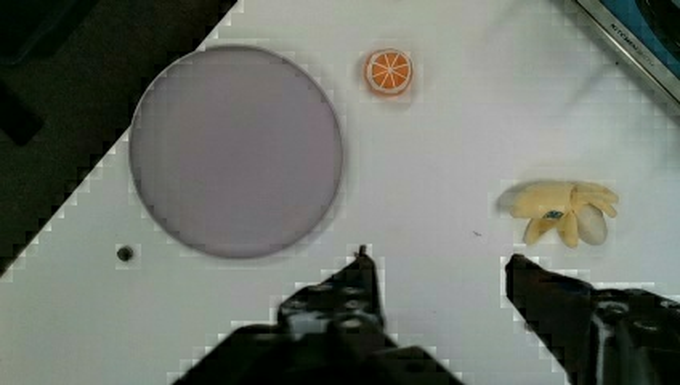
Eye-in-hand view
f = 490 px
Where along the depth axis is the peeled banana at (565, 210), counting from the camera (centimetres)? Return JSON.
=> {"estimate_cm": 54}
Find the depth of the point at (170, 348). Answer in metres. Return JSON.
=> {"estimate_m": 0.53}
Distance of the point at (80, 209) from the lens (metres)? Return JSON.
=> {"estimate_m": 0.53}
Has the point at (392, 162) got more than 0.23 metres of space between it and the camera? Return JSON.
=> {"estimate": true}
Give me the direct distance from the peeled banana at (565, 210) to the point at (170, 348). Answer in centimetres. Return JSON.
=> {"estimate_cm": 45}
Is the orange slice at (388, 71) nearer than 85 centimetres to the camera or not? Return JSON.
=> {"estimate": true}
